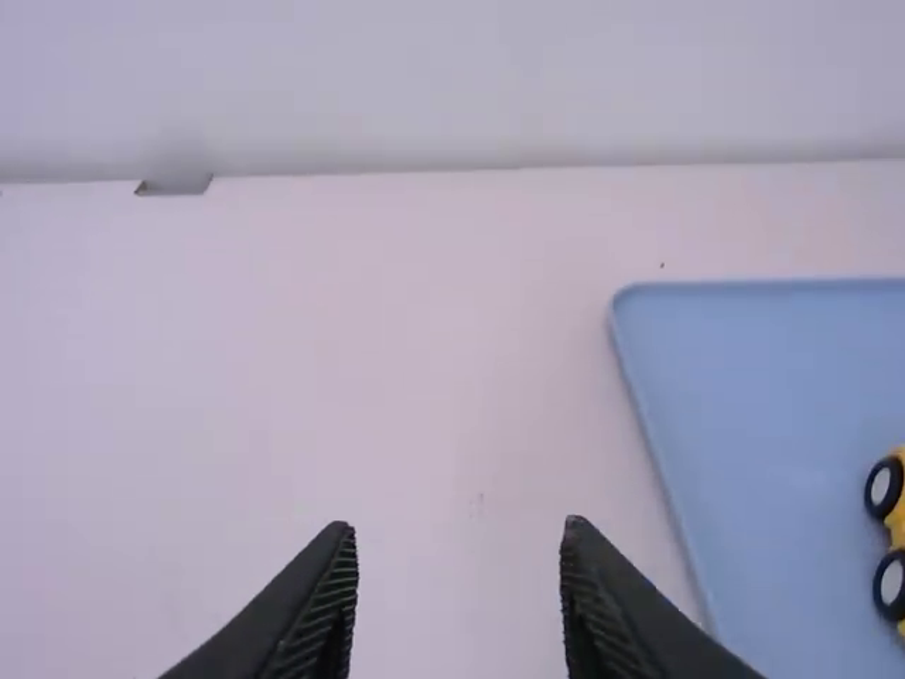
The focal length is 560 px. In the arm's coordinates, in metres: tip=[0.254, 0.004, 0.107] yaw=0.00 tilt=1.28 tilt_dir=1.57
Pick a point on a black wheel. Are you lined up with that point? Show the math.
Black wheel: pixel (884, 484)
Going straight down, the gripper lands: below the picture
Offset right in the picture ~ 0.193 m
Offset up in the picture ~ 0.095 m
Picture right, in the arm's axes = (cos(yaw), sin(yaw)) = (cos(0.00), sin(0.00)) = (1.000, 0.000)
Picture up, in the arm's axes = (-sin(yaw), cos(yaw)) = (0.000, 1.000)
Move = offset right * picture right + offset up * picture up = 0.193 * (1.000, 0.000) + 0.095 * (0.000, 1.000) = (0.193, 0.095) m
Target = tip + move = (0.254, 0.004) + (0.193, 0.095) = (0.447, 0.099) m
Length of the move = sqrt(0.193**2 + 0.095**2) = 0.215 m
Lined up (within 0.02 m)? 0.215 >= 0.02, so no
